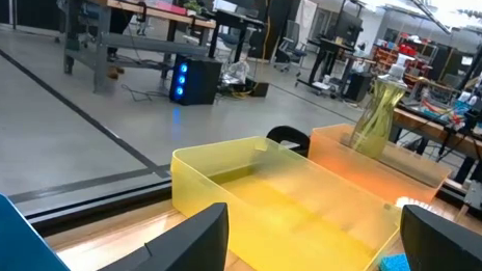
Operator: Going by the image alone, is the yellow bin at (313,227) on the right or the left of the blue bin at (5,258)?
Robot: right
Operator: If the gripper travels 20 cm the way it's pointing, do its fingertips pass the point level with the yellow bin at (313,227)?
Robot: No
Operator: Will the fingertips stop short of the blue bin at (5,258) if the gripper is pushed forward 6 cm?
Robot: Yes
